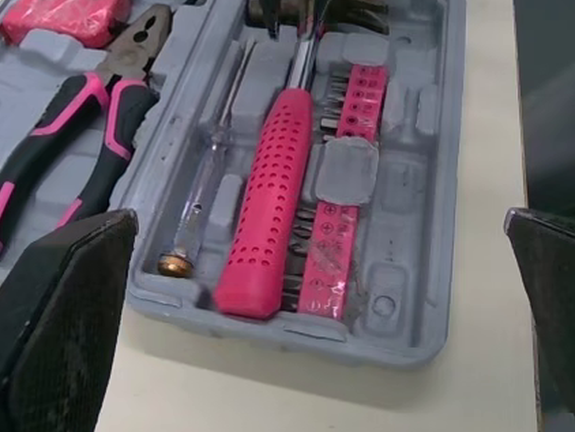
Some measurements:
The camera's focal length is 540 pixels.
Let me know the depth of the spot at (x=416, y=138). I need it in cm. Approx. 22.8 cm
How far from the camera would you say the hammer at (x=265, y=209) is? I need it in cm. Approx. 20.2 cm
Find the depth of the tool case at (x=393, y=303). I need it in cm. Approx. 19.5 cm
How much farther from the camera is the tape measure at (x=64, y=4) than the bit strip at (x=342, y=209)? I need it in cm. Approx. 7.3 cm
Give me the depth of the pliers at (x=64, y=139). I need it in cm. Approx. 23.9 cm
